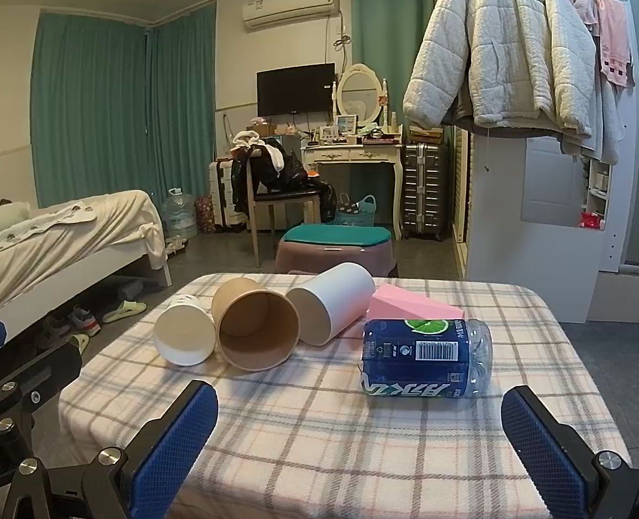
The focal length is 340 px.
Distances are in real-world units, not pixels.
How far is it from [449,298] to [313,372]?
237 millimetres

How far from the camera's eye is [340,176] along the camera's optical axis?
269.9 centimetres

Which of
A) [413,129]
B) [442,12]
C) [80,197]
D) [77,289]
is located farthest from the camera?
[80,197]

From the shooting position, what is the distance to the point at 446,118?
1042mm

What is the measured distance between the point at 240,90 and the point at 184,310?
3.19 m

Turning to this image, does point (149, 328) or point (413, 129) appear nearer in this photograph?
point (149, 328)

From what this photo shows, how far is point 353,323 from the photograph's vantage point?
16.54 inches

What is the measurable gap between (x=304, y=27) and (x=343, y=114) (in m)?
0.97

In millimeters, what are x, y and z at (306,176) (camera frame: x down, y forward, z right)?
(-499, 2008, -82)

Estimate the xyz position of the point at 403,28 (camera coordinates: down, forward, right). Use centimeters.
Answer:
(-194.9, 230.5, 62.3)

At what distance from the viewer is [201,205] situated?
308.0 centimetres

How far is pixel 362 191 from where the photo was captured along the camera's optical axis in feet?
8.79

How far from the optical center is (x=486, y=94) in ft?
2.84

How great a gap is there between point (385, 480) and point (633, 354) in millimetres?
1439

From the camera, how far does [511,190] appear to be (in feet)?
3.70

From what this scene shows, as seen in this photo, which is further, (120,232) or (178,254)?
(178,254)

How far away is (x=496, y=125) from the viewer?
969 millimetres

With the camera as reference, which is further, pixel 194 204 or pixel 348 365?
pixel 194 204

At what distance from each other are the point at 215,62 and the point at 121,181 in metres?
1.57

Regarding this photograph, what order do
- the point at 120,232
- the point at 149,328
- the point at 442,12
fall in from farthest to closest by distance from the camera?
the point at 120,232 → the point at 442,12 → the point at 149,328

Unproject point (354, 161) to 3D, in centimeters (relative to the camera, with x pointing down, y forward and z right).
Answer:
(-72.2, 242.5, 24.3)

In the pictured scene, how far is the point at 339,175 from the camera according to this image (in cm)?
269.7

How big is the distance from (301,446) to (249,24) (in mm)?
3426
